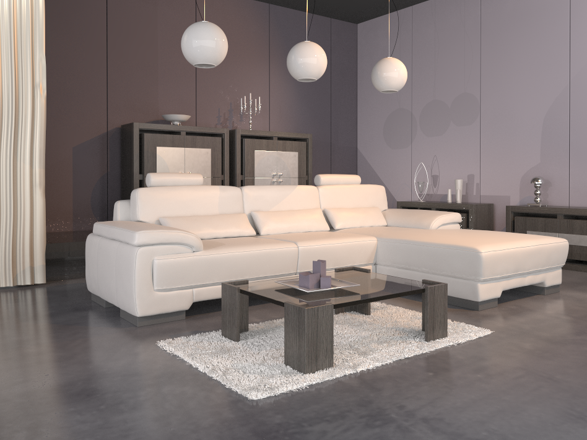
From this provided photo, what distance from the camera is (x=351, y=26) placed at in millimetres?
7475

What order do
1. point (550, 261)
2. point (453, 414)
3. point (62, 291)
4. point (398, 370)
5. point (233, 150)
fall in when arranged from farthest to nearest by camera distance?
point (233, 150), point (62, 291), point (550, 261), point (398, 370), point (453, 414)

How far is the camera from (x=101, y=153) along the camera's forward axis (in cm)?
558

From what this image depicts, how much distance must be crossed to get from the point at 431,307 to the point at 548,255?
1496mm

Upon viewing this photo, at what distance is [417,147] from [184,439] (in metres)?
5.61

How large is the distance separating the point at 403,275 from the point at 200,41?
2.08m

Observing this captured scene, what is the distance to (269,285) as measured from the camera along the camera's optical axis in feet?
9.15

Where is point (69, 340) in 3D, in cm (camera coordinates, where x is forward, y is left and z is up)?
(280, 112, -60)

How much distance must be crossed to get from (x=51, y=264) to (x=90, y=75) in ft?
6.86

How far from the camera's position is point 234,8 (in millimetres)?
6374

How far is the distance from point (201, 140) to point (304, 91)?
74.2 inches

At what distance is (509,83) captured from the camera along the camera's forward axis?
5716mm

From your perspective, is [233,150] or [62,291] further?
[233,150]

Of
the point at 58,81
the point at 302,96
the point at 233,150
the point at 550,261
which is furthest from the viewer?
the point at 302,96

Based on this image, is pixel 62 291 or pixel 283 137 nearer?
pixel 62 291

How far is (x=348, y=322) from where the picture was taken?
10.1 feet

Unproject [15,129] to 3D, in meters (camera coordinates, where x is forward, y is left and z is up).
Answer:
(4.06, 2.07, 0.67)

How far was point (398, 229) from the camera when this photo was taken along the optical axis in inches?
171

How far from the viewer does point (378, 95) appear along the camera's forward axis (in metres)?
7.27

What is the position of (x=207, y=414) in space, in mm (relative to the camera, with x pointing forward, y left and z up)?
(1925, 293, -664)

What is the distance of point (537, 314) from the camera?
332 cm

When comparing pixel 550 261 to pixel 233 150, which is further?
pixel 233 150

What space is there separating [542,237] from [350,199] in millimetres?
1575
